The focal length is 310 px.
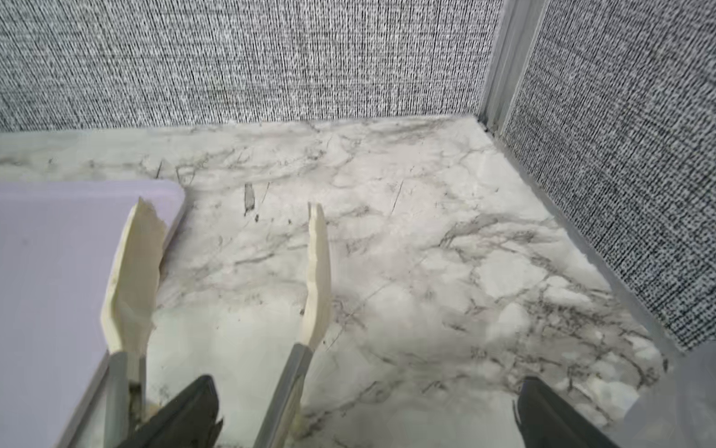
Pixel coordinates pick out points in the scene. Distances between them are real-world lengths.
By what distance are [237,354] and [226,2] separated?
1.205ft

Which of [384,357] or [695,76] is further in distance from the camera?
[695,76]

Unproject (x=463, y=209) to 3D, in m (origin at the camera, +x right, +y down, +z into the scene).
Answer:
(0.102, -0.013, 0.291)

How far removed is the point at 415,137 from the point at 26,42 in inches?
18.17

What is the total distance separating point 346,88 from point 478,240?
282 mm

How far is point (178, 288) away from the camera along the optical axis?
0.751 feet

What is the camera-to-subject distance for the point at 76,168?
0.331 m

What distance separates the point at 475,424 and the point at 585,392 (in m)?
0.072

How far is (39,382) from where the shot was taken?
180mm

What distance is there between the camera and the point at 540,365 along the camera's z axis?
19.0 cm

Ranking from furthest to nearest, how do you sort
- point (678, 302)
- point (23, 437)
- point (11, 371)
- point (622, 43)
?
point (622, 43) > point (678, 302) > point (11, 371) > point (23, 437)

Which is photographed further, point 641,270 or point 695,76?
point 641,270

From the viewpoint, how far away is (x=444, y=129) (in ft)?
1.306

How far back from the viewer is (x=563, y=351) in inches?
7.73

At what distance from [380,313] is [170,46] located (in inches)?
15.49

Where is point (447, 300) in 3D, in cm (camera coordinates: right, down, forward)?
(6.6, 5.2, 22.3)

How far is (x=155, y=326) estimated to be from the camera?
0.683 feet

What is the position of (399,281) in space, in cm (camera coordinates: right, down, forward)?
(3.2, 4.1, 23.5)

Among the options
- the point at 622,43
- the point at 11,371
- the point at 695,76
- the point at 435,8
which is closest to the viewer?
the point at 11,371

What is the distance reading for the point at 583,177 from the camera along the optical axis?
0.329 metres

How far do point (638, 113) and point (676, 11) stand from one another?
7.2cm

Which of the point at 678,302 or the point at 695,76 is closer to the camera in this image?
the point at 695,76

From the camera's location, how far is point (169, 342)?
0.661 feet
